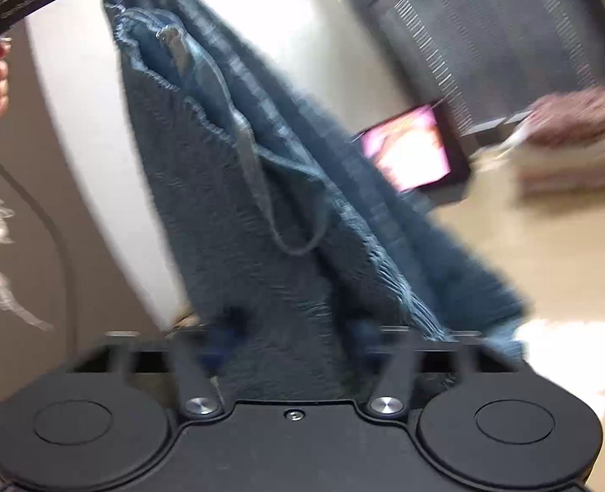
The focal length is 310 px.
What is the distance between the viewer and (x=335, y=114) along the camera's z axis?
0.843 metres

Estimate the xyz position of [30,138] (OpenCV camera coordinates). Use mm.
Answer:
(-539, -209, 424)

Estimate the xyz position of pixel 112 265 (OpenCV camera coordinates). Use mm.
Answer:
(-373, 41, 541)

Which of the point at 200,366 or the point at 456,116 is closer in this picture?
the point at 200,366

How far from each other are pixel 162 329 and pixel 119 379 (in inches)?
23.94

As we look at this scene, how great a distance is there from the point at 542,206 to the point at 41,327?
86.4cm

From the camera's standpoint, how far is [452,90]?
68.5 centimetres

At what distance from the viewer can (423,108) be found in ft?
2.033

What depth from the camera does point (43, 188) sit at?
0.450m

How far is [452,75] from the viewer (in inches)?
25.72

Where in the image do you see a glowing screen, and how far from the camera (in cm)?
[417, 158], 65.7 cm

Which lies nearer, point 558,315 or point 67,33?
point 558,315

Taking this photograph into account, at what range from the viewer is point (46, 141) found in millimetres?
447

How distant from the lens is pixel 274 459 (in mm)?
44

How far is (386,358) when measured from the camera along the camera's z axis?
7.8 centimetres

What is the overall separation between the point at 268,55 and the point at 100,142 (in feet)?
1.590

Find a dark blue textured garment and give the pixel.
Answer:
(255, 171)

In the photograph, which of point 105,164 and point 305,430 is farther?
point 105,164

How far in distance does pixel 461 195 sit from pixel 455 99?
13.06 inches
